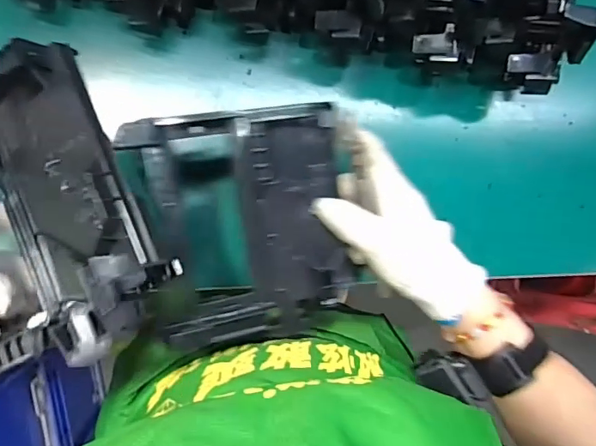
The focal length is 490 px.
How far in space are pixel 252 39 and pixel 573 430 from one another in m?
0.419

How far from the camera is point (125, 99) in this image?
17.98 inches

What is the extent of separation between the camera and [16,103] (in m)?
0.305

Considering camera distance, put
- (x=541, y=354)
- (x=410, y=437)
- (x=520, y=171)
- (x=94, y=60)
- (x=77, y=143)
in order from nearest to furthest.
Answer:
(x=410, y=437) < (x=77, y=143) < (x=541, y=354) < (x=94, y=60) < (x=520, y=171)

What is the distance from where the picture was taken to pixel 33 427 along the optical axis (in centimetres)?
86.2

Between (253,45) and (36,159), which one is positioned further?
(253,45)

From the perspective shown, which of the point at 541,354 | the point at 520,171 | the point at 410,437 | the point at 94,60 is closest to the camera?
the point at 410,437

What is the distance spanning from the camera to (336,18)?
1.303ft

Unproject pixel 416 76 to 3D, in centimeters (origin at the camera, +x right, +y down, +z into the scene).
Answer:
(11.6, -14.4, 48.5)

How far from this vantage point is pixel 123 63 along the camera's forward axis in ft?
1.483

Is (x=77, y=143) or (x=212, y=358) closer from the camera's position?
(x=77, y=143)

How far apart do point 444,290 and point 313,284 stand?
102 mm

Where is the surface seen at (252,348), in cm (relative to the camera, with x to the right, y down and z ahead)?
(-3.8, 10.5, 41.2)

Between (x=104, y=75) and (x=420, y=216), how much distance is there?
1.012 ft

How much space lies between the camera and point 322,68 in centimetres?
48.3

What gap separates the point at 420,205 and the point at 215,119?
169 millimetres

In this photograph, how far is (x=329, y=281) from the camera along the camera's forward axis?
404mm

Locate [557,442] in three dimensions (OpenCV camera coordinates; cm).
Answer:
(19.4, 16.4, 36.9)

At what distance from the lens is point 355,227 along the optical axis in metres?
0.385

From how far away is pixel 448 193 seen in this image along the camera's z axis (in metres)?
0.913

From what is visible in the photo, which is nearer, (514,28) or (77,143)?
(77,143)

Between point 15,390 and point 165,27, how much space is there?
688mm

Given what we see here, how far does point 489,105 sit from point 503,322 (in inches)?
10.51
